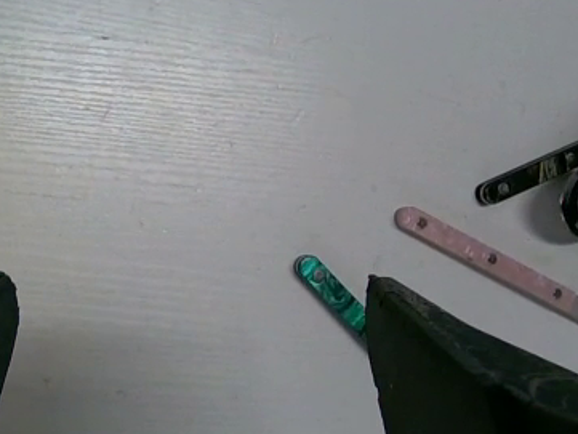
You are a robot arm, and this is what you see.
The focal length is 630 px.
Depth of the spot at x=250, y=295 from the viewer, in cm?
About 30.4 cm.
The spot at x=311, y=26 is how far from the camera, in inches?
12.4 in.
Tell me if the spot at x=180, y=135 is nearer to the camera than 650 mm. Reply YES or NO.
YES
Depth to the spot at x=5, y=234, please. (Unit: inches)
10.3 in, roughly.
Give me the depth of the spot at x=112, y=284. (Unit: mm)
It's roughly 279 mm from the lens.
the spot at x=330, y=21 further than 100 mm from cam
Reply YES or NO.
YES
